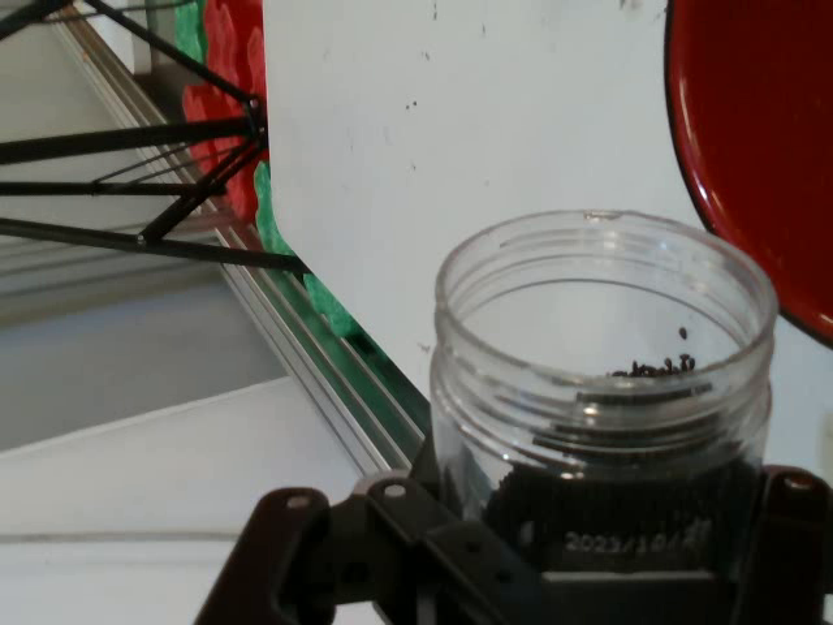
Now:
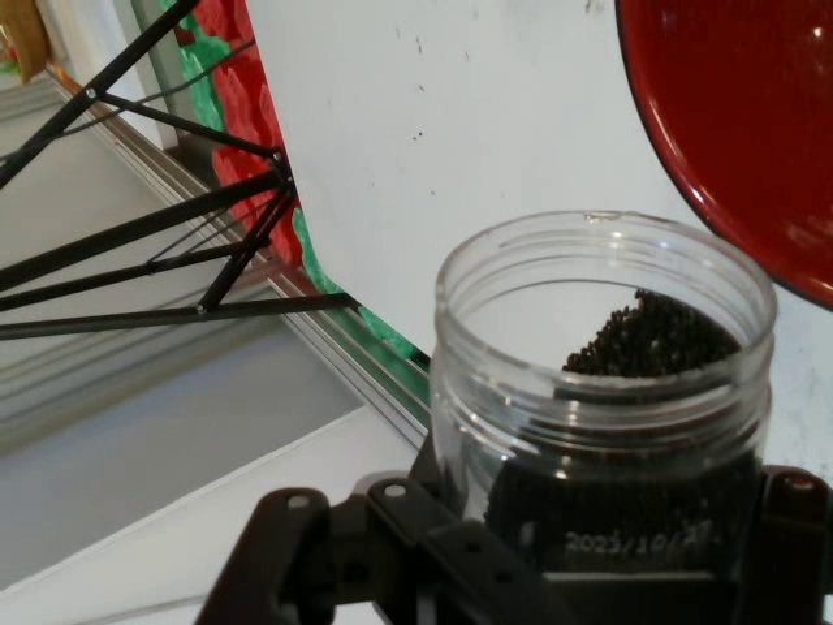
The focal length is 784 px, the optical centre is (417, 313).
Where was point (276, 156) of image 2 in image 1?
[252, 104]
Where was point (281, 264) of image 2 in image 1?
[232, 218]
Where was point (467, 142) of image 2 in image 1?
[463, 121]
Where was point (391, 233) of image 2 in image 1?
[359, 202]
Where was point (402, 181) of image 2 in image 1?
[384, 150]
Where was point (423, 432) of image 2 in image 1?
[346, 414]
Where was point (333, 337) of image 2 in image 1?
[272, 301]
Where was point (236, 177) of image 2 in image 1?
[203, 116]
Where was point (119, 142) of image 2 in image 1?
[87, 59]
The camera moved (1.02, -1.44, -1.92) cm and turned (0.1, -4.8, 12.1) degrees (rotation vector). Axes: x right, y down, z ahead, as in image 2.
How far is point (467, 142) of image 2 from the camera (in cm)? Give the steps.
Match in image 1: (463, 121)
Lens distortion: small
With the camera's turn undone = (463, 121) rotated by (-0.1, 4.8, -12.1) degrees = (487, 109)
Shift in y = 109 - 142 = -33 px
Pixels from centre = 109 - 313 = -204 px
Depth = (focal length × move down - pixels from centre × move ahead) / shift = (784 × (-1.44) - (-204) × (-1.92)) / (-33) = (-1128.96 - 391.68) / (-33) = -1520.64 / (-33) = 46.1 cm
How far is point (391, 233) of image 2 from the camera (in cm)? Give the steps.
Match in image 1: (359, 202)
Lens distortion: small
With the camera's turn undone = (359, 202) rotated by (-0.1, 4.8, -12.1) degrees = (403, 211)
Shift in y = 211 - 233 = -22 px
Pixels from centre = 211 - 313 = -102 px
Depth = (focal length × move down - pixels from centre × move ahead) / shift = (784 × (-1.44) - (-102) × (-1.92)) / (-22) = (-1128.96 - 195.84) / (-22) = -1324.8 / (-22) = 60.2 cm
